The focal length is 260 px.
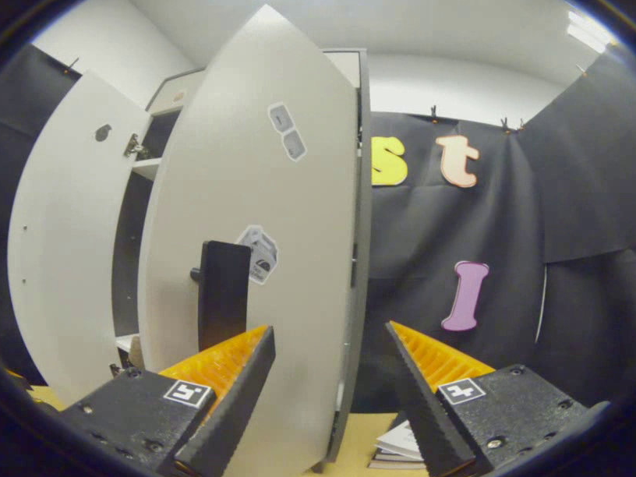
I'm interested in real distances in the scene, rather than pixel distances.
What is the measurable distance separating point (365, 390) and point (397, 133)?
3.811 feet

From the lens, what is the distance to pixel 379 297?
2.609ft

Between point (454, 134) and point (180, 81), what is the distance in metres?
1.063

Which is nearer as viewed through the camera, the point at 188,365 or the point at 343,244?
the point at 188,365

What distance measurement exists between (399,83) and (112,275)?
5.225ft

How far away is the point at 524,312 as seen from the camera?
0.652 metres

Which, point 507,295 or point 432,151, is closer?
point 507,295

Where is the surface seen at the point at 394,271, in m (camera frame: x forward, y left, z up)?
(0.792, -0.252, -0.125)

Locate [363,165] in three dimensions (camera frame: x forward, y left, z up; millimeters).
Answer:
(355, -68, 123)

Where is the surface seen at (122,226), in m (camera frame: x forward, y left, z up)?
(0.432, 0.438, 0.025)

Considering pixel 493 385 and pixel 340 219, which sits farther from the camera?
pixel 340 219

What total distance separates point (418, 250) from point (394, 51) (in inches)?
64.56

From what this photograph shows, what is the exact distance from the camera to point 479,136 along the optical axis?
85.5 centimetres

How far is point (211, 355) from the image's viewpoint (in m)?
0.108

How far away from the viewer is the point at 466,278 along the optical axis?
0.743 metres

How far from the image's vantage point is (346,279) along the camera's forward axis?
0.336 m

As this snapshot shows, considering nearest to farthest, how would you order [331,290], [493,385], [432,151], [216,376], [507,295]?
1. [493,385]
2. [216,376]
3. [331,290]
4. [507,295]
5. [432,151]

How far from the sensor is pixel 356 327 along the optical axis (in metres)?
0.324

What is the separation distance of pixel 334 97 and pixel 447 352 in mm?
387

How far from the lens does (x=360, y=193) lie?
13.90 inches

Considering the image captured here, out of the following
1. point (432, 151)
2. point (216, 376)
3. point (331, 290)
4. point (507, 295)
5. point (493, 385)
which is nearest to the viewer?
point (493, 385)

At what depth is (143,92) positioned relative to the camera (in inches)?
48.04

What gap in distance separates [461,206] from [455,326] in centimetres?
49.0
